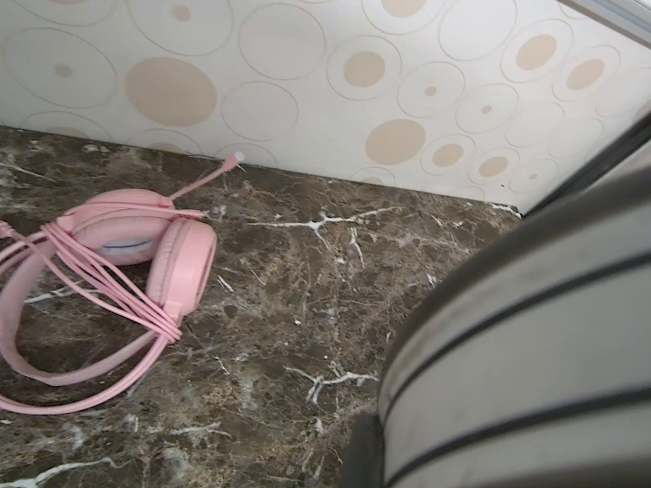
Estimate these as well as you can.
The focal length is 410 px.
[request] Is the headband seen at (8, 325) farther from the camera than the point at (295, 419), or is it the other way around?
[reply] Probably the point at (295, 419).
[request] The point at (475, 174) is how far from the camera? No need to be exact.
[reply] It's about 76 centimetres away.
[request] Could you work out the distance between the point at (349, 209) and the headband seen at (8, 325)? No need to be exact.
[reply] 43 centimetres or so.
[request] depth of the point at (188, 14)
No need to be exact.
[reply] The point at (188, 14) sits about 46 centimetres away.
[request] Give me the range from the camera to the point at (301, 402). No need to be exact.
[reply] It's about 52 centimetres away.
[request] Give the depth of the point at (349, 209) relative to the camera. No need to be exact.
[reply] That's 69 centimetres.
